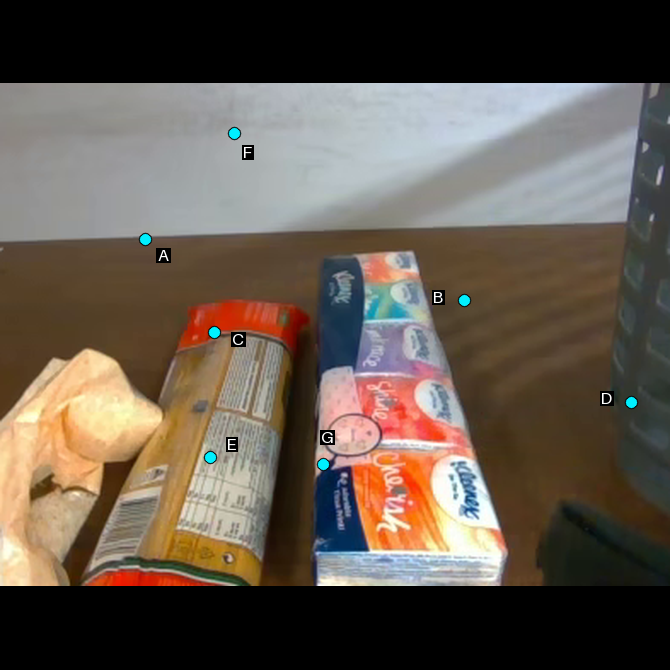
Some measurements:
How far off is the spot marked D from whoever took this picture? 28.4 centimetres or so.
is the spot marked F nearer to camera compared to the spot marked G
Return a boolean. false
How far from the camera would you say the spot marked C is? Roughly 38.6 centimetres.
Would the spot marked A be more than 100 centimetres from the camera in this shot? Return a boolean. false
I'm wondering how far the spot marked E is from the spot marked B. I'd say 27.7 centimetres.
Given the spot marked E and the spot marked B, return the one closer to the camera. The spot marked E is in front.
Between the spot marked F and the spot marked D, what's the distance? About 44.3 centimetres, straight-line.
